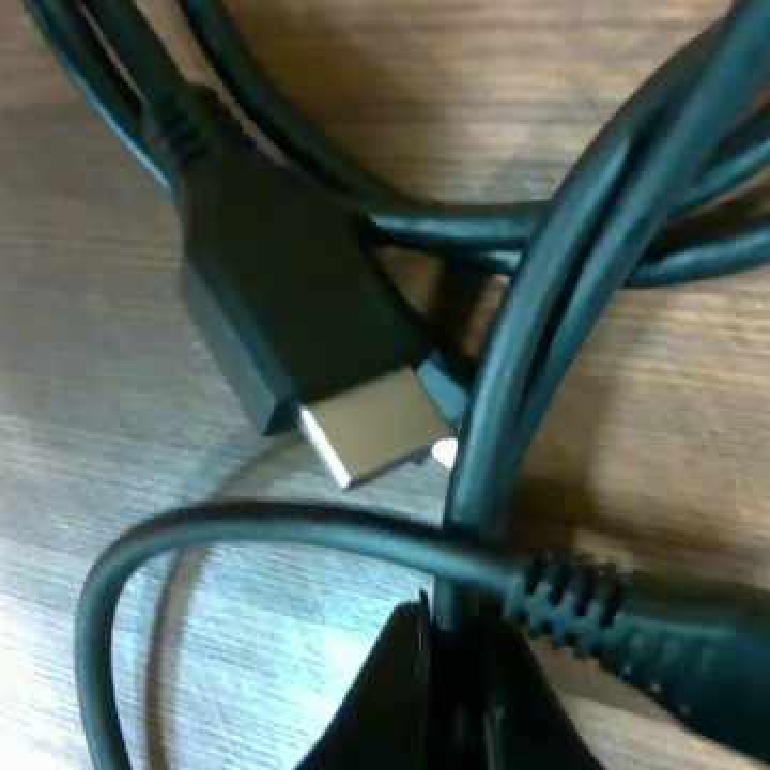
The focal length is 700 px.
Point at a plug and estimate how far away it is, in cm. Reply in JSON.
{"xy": [317, 343], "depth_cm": 8.2}
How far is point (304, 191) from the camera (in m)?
0.088
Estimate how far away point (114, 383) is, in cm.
11.6
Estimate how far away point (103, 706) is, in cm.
12.5
